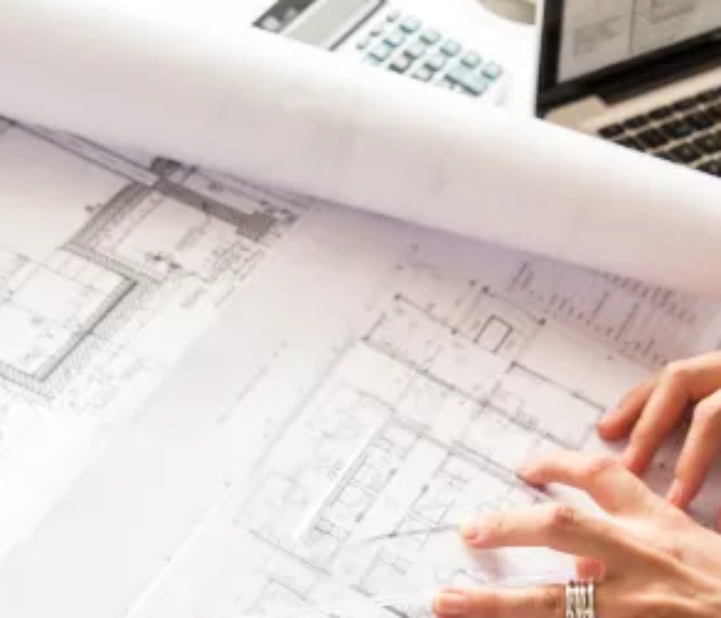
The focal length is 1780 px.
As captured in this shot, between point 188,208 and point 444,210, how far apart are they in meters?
0.13

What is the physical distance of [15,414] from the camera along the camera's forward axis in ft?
2.70

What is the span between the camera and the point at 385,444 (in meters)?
0.84

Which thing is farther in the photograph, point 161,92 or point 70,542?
point 161,92

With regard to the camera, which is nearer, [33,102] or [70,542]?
[70,542]

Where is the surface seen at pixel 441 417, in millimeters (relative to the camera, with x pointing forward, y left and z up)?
(864, -40, -53)

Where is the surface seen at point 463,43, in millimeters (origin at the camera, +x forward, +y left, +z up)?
(1141, -66, 171)

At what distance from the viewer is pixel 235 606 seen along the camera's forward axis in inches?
30.0

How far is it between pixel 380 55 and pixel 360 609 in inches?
16.7

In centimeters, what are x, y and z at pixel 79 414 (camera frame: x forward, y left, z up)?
(83, 13, -5)

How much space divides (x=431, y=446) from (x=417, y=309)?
91 mm

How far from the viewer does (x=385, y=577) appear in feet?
2.59

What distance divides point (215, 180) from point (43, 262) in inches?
4.3

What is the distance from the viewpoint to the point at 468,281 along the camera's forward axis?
933 mm

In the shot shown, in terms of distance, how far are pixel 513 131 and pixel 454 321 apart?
4.1 inches

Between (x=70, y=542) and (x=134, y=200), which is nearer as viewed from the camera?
(x=70, y=542)

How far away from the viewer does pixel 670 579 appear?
2.59 feet

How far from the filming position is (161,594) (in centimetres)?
76

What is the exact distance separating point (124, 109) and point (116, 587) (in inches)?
10.7

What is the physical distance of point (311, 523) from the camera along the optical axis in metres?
0.80

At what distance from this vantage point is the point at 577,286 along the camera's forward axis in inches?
37.4
